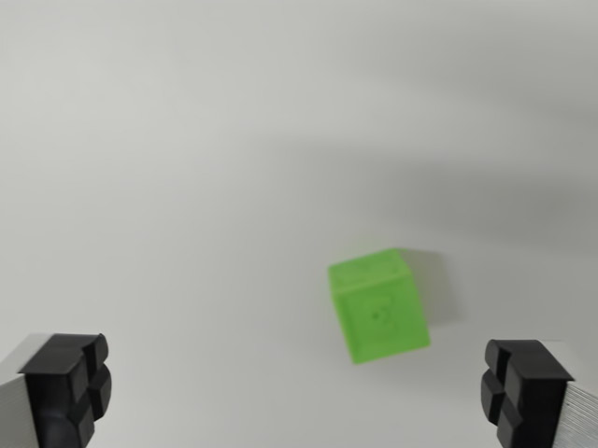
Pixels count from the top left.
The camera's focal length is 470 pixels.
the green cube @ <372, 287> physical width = 53 millimetres
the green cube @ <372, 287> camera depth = 305 millimetres
